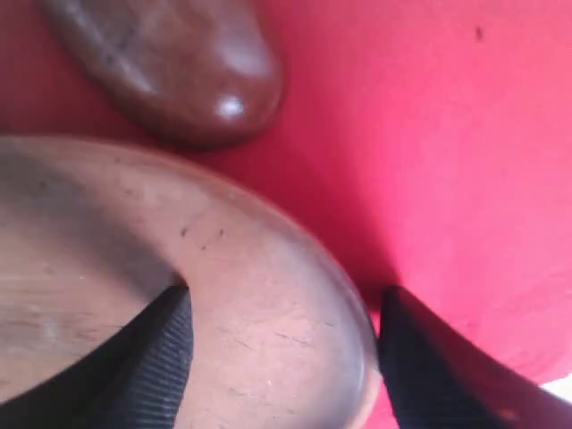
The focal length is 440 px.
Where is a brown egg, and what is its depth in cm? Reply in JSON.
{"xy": [191, 69], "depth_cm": 8.3}
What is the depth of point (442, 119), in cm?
9.2
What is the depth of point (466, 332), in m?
0.125
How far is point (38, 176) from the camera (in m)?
0.097
